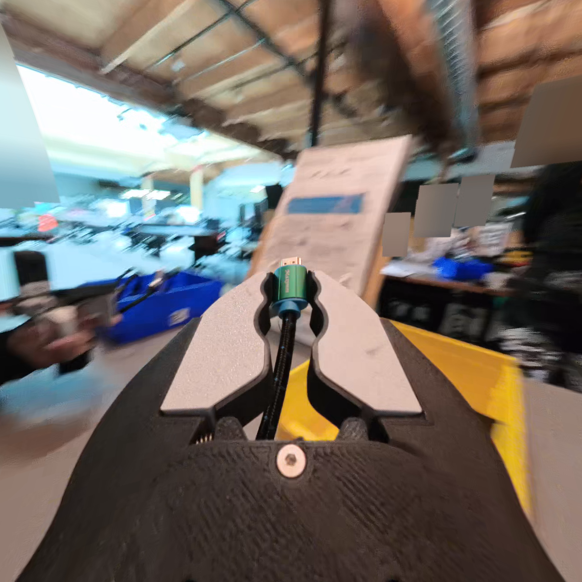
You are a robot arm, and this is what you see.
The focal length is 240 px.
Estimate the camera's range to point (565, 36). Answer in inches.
104 inches
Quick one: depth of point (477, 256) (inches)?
88 inches
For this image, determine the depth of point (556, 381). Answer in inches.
43 inches
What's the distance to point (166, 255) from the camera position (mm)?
4286 millimeters
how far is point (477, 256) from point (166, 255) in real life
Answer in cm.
441 centimeters
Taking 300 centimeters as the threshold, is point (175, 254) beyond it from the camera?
yes
